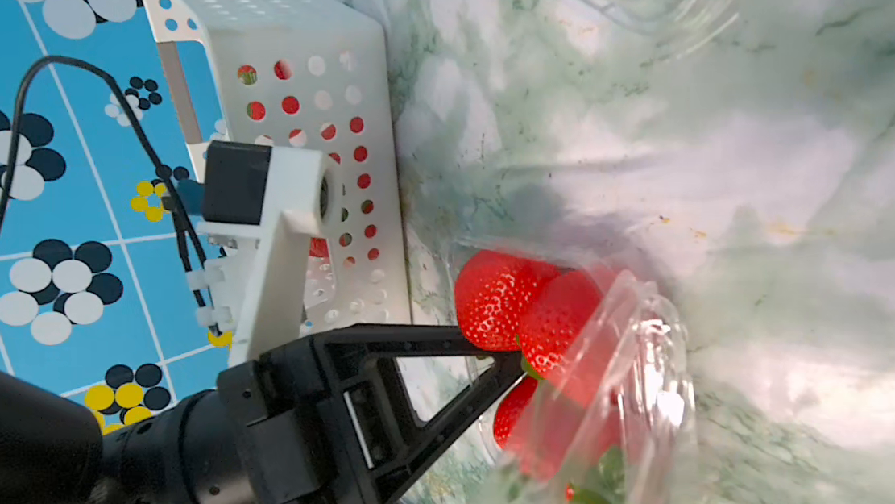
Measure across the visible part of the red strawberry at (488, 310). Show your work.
Physical size ≈ 3.4 cm
Edge pixels: (471, 341), (518, 257)
Size in pixels = √((518 − 471)² + (341 − 257)²) = 96 px
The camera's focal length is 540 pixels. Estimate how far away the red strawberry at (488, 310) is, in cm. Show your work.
Distance from the camera = focal length × physical size / size in pixels = 540 × 3.4 / 96 = 19.1 cm
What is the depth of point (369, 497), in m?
0.195
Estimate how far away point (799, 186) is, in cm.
11.8
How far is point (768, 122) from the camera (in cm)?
12.0
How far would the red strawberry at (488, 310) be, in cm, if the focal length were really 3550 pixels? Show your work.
Distance from the camera = focal length × physical size / size in pixels = 3550 × 3.4 / 96 = 125.7 cm
